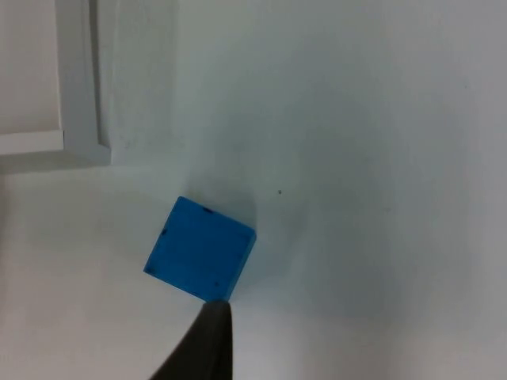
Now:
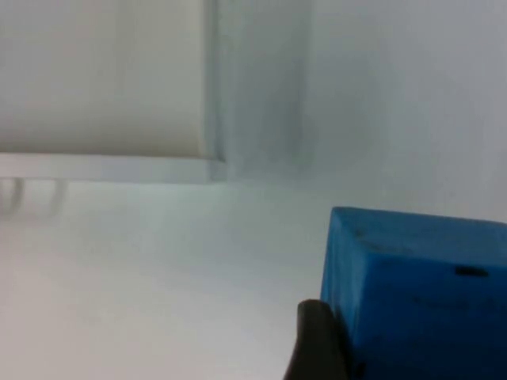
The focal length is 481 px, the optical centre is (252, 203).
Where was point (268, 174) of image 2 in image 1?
[147, 155]
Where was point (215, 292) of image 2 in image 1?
[106, 262]
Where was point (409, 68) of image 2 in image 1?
[259, 55]
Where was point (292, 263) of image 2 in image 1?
hidden
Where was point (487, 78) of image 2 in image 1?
[324, 57]
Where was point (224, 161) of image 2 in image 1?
[108, 147]
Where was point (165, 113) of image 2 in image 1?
[55, 112]
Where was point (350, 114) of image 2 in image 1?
[213, 97]
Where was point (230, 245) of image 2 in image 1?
[117, 220]
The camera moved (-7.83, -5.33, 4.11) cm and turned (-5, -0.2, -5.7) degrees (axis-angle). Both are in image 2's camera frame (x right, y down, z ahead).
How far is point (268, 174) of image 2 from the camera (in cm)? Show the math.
In image 1: (147, 155)
Lens distortion: small
Corrected for the turn = (147, 155) rotated by (5, 0.2, 5.7) degrees = (155, 102)
Disparity in x = 155 - 268 = -113 px
Pixels from centre = 155 - 252 = -97 px
Depth = (focal length × move right - pixels from centre × move ahead) / disparity = (481 × (-7.83) - (-97) × 4.11) / (-113) = (-3766.23 - (-398.67)) / (-113) = -3367.56 / (-113) = 29.8 cm
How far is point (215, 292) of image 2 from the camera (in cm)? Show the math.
In image 1: (106, 262)
Lens distortion: small
Corrected for the turn = (106, 262) rotated by (5, 0.2, 5.7) degrees = (106, 205)
Disparity in x = 106 - 215 = -109 px
Pixels from centre = 106 - 252 = -146 px
Depth = (focal length × move right - pixels from centre × move ahead) / disparity = (481 × (-7.83) - (-146) × 4.11) / (-109) = (-3766.23 - (-600.06)) / (-109) = -3166.17 / (-109) = 29.0 cm
